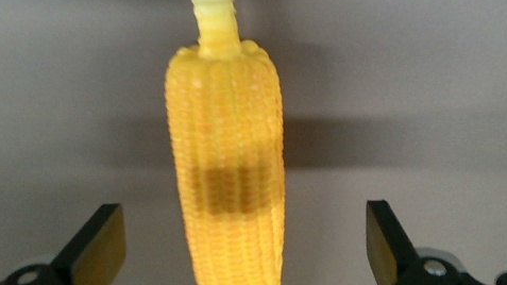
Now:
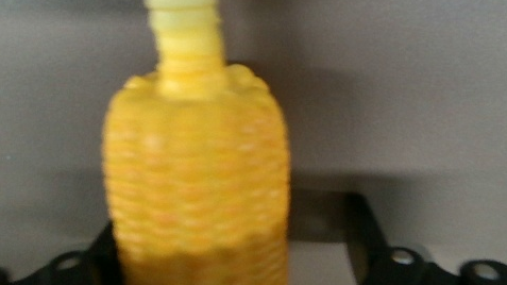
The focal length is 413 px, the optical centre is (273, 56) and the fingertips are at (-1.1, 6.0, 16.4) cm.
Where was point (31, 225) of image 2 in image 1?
[96, 162]
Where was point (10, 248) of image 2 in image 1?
[80, 180]
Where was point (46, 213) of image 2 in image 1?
[108, 151]
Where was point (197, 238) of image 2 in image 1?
[225, 141]
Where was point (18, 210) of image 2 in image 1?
[88, 149]
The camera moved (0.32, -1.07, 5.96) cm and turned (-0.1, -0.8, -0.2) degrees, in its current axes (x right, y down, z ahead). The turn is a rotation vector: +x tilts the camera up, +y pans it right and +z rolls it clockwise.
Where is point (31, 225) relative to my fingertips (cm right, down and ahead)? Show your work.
Match in image 1: (96, 162)
Lens distortion: small
Without the rotation = (96, 162) rotated by (0.1, 0.8, 0.2) degrees = (102, 160)
Shift in x = 102 - 31 = 71 px
Pixels from centre = 102 - 273 = -171 px
Depth = (focal length * move right - pixels from centre * move ahead) / shift = (413 * 0.32 - (-171) * 5.96) / 71 = (132.16 - (-1019.16)) / 71 = 1151.32 / 71 = 16.2 cm
Right of the camera = (x - centre x) * depth / focal length = (31 - 273) * 16.2 / 413 = -9.5 cm
Down from the camera = (y - centre y) * depth / focal length = (225 - 56) * 16.2 / 413 = 6.6 cm
Offset = (right, down, depth) - fingertips = (-9.5, 6.6, 16.2) - (-1.1, 6.0, 16.4) = (-8.4, 0.6, -0.2) cm
Is that point where the fingertips would close? no
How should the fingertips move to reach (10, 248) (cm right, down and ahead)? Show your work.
Match in image 1: (80, 180)
Lens distortion: small
Without the rotation = (80, 180) rotated by (0.1, 0.8, 0.2) degrees = (87, 178)
Shift in x = 87 - 10 = 77 px
Pixels from centre = 87 - 273 = -186 px
Depth = (focal length * move right - pixels from centre * move ahead) / shift = (413 * 0.32 - (-186) * 5.96) / 77 = (132.16 - (-1108.56)) / 77 = 1240.72 / 77 = 16.1 cm
Right of the camera ≈ -10.4 cm
Down from the camera ≈ 7.6 cm
Offset = (right, down, depth) - fingertips = (-10.4, 7.6, 16.1) - (-1.1, 6.0, 16.4) = (-9.3, 1.6, -0.3) cm
Is that point where the fingertips would close? no
